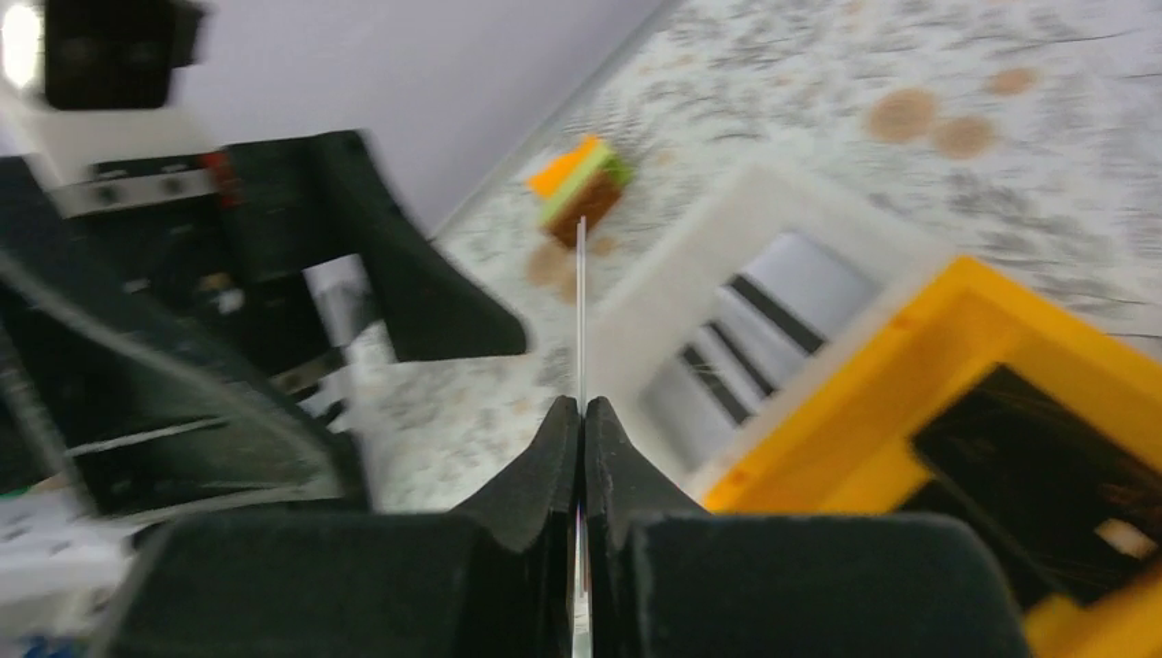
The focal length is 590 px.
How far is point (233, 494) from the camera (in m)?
0.16
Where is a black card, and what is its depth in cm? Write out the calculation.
Pixel: (1051, 485)
Edge pixels: (1000, 538), (1096, 430)
Apparent size = √((1096 - 1000)² + (538 - 430)²) = 144 px
Actual size ≈ 5.6 cm
Distance = focal length × actual size / apparent size = 590 × 5.6 / 144 = 22.9 cm
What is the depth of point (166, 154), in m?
0.21
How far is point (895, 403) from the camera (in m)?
0.26
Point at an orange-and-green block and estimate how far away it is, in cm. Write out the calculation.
Pixel: (578, 188)
Edge pixels: (540, 224), (614, 150)
Apparent size = √((614 - 540)² + (224 - 150)²) = 105 px
Actual size ≈ 7.7 cm
Distance = focal length × actual size / apparent size = 590 × 7.7 / 105 = 43.3 cm
